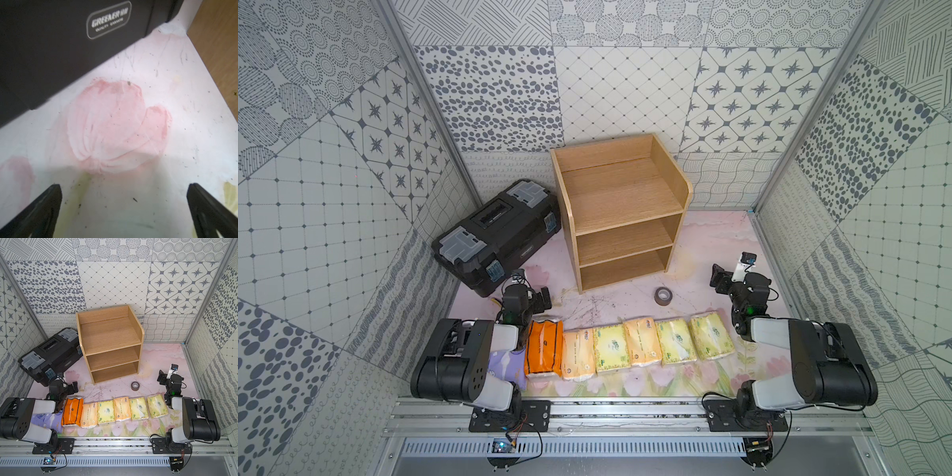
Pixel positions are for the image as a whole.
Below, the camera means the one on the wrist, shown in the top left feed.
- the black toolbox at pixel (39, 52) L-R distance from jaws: 6 centimetres left.
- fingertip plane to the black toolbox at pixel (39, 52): 5 centimetres.
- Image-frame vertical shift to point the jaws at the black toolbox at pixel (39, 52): Up.
